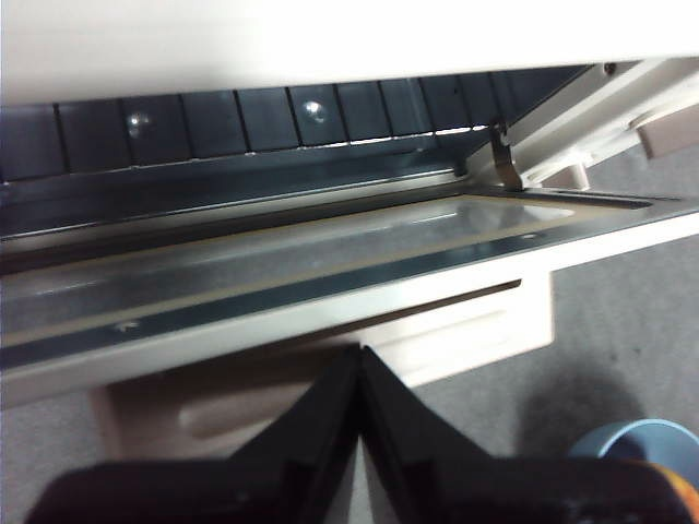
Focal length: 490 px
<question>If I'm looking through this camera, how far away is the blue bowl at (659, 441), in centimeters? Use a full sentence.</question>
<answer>The blue bowl appears at a camera distance of 31.2 cm.</answer>
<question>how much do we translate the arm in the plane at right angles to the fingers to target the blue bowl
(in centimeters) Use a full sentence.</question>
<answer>You point straight at the blue bowl after moving 18.8 cm to the right and 14.4 cm down.</answer>
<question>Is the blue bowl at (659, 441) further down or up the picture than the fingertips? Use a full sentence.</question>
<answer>In the picture, the blue bowl at (659, 441) appears further down.</answer>
